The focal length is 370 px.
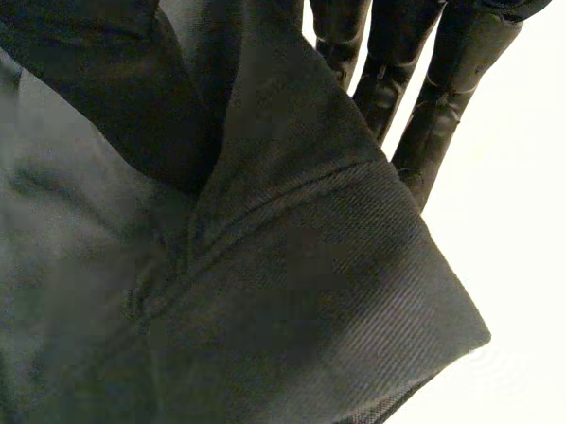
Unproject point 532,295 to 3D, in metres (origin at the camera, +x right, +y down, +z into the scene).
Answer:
(0.365, 0.123, 0.540)

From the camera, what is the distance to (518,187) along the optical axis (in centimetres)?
55.6

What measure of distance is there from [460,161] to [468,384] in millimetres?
359

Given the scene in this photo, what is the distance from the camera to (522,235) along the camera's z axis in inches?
21.67

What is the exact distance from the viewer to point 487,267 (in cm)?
57.8

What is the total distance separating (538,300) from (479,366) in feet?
0.452

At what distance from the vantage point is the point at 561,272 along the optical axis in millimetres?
520

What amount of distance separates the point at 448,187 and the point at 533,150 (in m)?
0.131

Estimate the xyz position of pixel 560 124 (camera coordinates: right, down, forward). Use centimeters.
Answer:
(39.6, -12.5, 52.5)

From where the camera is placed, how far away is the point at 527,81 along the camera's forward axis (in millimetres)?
552

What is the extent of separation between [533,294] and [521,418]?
18.4cm

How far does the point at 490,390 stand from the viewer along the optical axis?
570 millimetres

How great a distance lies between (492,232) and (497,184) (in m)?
0.075

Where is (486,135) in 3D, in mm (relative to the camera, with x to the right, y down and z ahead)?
(322, -121, 585)

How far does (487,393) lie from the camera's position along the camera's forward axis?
1.875 ft

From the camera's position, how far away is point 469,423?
56.6 cm

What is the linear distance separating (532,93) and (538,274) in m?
0.269

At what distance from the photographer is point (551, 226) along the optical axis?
1.733 feet
